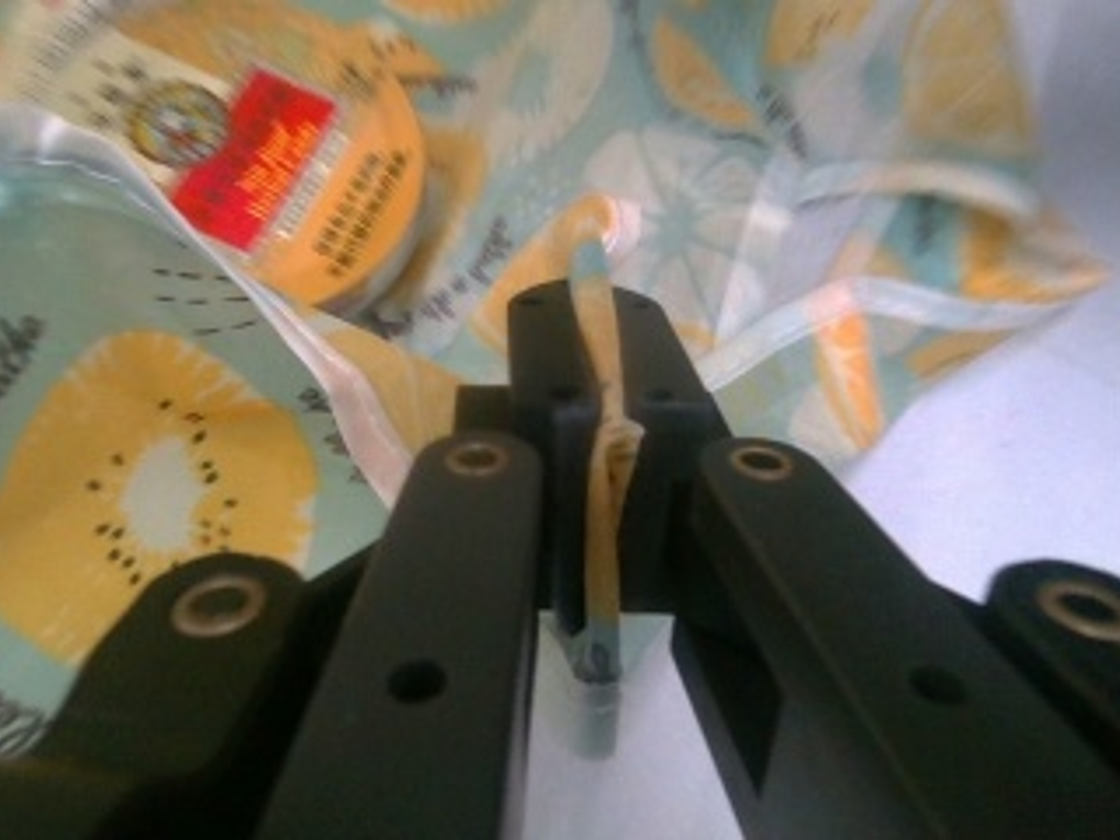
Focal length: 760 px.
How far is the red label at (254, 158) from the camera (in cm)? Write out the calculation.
Actual size ≈ 1.4 cm
Edge pixels: (228, 141), (292, 184)
Apparent size = √((292 − 228)² + (184 − 141)²) = 77 px
Distance from the camera = focal length × actual size / apparent size = 760 × 1.4 / 77 = 13.8 cm
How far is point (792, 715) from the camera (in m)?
0.062
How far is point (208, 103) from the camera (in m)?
0.142
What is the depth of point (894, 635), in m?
0.058
